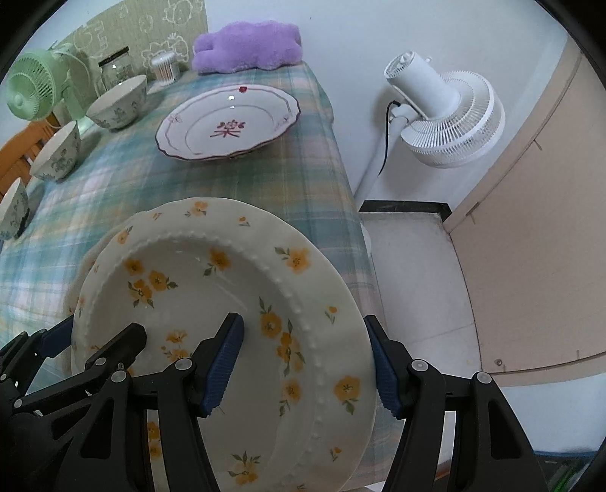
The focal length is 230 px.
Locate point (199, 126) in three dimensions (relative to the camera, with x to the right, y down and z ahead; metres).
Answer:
(-0.134, -0.176, 0.251)

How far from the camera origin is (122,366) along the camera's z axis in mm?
85

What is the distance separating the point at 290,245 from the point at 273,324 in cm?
4.0

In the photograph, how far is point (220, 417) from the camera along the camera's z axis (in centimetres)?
10.8

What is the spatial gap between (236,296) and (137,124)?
14.84 inches

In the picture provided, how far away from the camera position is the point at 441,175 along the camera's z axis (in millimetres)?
827

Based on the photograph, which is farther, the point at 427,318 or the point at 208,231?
the point at 427,318

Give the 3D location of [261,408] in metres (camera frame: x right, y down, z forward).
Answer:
(-0.021, 0.081, 0.106)

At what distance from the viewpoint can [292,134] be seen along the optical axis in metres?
0.255

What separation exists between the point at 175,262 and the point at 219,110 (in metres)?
0.257

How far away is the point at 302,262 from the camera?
0.104 metres

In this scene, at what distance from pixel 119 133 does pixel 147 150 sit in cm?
12.6

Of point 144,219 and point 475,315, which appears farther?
point 475,315

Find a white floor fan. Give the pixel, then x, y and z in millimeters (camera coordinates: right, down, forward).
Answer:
(439,113), at (291, -306, 355)

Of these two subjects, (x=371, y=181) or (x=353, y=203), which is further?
(x=371, y=181)

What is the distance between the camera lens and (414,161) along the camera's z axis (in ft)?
2.505

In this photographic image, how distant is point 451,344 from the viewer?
0.853 meters

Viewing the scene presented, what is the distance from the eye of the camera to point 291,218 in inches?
8.04
